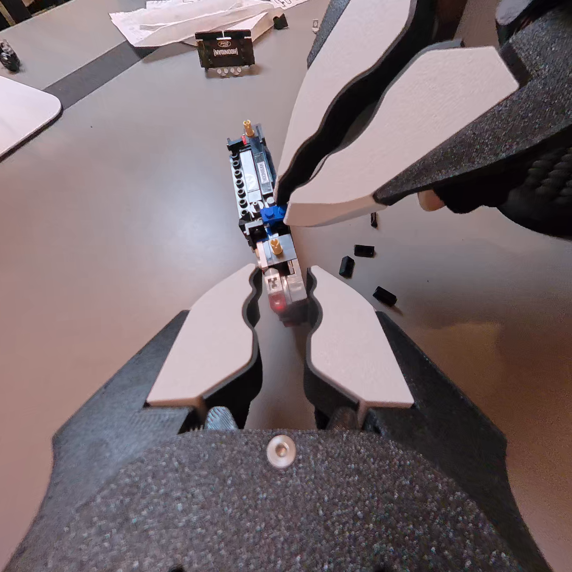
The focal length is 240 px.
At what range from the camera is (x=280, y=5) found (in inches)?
14.73

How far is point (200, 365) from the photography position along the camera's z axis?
7.1 cm

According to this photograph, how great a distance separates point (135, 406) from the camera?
60 mm

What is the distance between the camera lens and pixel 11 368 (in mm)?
156

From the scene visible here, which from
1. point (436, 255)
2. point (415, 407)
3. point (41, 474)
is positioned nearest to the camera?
point (415, 407)

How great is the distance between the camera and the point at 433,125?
6.8 cm

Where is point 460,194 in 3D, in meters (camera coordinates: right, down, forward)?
(0.061, -0.032, 0.084)

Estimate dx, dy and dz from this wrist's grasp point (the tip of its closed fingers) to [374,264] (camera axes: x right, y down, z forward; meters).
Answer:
(0.075, -0.009, 0.056)

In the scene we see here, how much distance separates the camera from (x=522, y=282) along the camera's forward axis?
0.646 feet

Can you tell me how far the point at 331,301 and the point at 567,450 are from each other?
19.1cm

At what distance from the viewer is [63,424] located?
0.475 ft

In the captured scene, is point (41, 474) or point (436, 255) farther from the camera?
point (436, 255)

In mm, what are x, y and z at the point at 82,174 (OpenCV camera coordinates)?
(-191, -104, 225)

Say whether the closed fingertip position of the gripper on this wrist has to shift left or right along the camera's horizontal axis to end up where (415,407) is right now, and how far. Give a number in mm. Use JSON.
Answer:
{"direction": "right", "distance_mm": 34}

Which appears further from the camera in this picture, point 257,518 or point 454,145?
point 454,145

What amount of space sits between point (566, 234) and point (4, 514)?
0.45m

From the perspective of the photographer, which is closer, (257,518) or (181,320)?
(257,518)

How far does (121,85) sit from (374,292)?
0.37 meters

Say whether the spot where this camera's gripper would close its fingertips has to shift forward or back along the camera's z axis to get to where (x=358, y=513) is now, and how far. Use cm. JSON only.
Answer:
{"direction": "back", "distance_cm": 10.2}

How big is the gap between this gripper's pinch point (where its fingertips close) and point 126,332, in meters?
0.12

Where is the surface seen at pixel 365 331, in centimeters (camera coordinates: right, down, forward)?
(2.8, 1.6, 8.4)

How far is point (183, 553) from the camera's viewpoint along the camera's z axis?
0.04 m

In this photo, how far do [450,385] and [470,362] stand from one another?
0.14m

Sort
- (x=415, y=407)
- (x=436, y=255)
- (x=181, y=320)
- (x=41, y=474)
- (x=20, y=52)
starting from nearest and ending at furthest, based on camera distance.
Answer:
(x=415, y=407) → (x=181, y=320) → (x=41, y=474) → (x=436, y=255) → (x=20, y=52)

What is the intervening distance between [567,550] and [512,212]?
235 millimetres

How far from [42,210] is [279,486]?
0.929ft

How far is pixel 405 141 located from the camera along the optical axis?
0.07 meters
